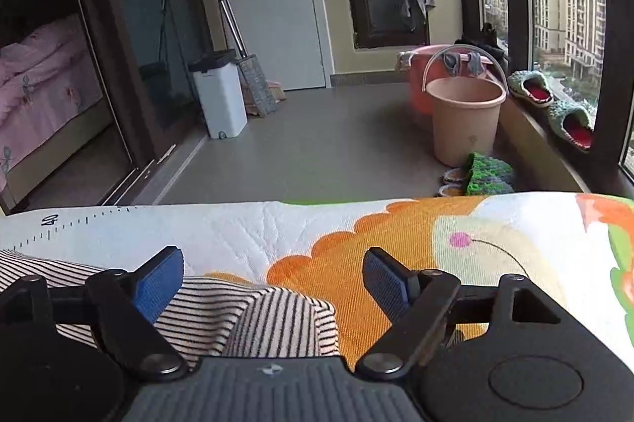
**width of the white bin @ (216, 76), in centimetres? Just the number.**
21.0

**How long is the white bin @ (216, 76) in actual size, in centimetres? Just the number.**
39.9

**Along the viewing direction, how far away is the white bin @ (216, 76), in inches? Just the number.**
64.4

